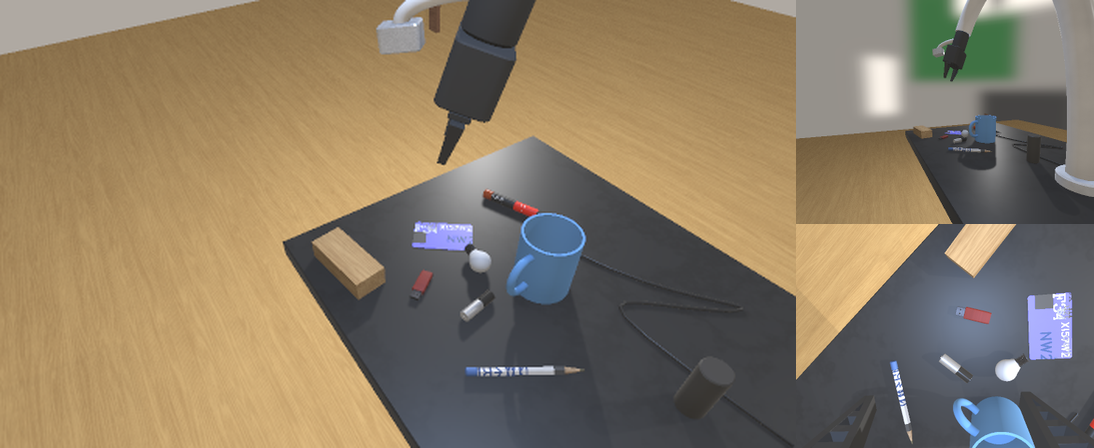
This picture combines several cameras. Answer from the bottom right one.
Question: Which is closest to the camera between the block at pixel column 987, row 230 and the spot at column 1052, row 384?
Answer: the block at pixel column 987, row 230

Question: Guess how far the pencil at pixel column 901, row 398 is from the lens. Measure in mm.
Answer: about 333mm

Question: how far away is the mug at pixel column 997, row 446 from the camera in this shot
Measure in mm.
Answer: about 322mm

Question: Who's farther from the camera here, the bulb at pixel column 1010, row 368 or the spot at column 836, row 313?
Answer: the spot at column 836, row 313

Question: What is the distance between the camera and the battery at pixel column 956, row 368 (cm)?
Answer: about 30.9cm

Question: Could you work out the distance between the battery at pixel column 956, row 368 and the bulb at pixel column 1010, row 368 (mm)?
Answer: about 71mm

